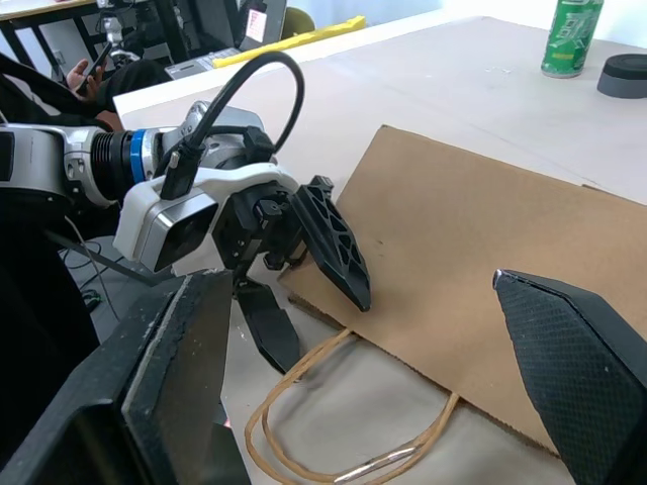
The camera's distance to the surface at (131, 192) comes out to 8 inches.
Between the surface at (367, 323) and the surface at (197, 164), the one closer to the camera is the surface at (197, 164).
Measured from the camera, the surface at (565, 173) is 15 inches away.
In this image, the depth of the surface at (445, 261) is roughly 9 inches.
The depth of the surface at (441, 151) is 10 inches.
